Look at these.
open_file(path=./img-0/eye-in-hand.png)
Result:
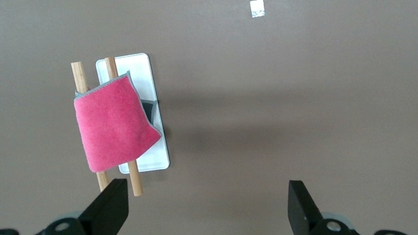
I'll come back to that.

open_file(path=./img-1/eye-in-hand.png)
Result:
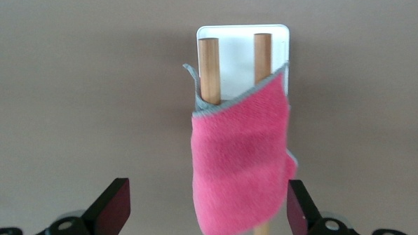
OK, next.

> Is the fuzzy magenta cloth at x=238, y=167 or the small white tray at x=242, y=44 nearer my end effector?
the fuzzy magenta cloth
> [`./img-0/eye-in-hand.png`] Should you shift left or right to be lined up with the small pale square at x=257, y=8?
right
